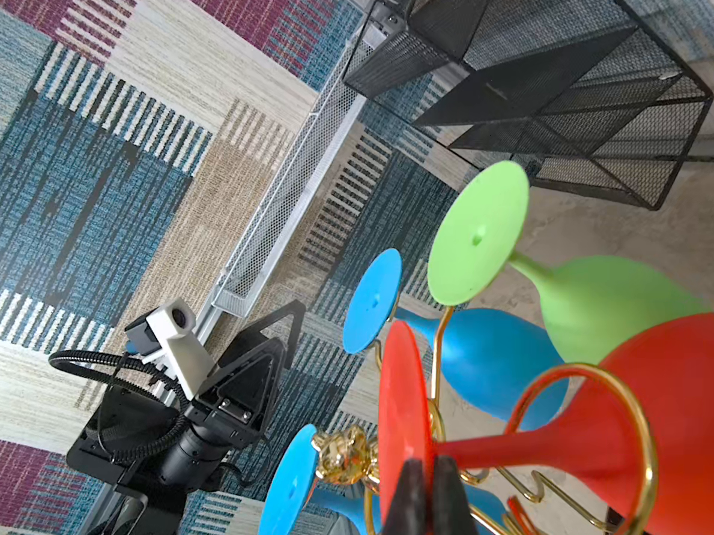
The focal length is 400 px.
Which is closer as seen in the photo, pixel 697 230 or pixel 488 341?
pixel 488 341

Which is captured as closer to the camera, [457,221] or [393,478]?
[393,478]

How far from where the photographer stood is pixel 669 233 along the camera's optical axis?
1.361 ft

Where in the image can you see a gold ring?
(582, 370)

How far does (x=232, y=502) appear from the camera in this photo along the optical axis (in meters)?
0.830

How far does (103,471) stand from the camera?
0.434 metres

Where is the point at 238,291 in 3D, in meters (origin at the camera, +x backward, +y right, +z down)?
(-0.696, -0.182, 0.034)

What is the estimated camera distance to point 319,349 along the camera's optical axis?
0.795 meters

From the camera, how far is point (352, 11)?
0.663 meters

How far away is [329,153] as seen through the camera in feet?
2.071

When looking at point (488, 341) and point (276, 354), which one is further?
point (276, 354)

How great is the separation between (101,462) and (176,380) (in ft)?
0.300

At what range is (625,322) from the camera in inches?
7.62

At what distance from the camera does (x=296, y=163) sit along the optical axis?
0.674 meters

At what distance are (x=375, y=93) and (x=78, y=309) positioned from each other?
0.543 m

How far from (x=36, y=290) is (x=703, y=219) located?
890mm

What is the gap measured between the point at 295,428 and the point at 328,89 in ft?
1.917

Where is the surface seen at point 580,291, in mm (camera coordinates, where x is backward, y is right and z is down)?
(-201, 120, 12)
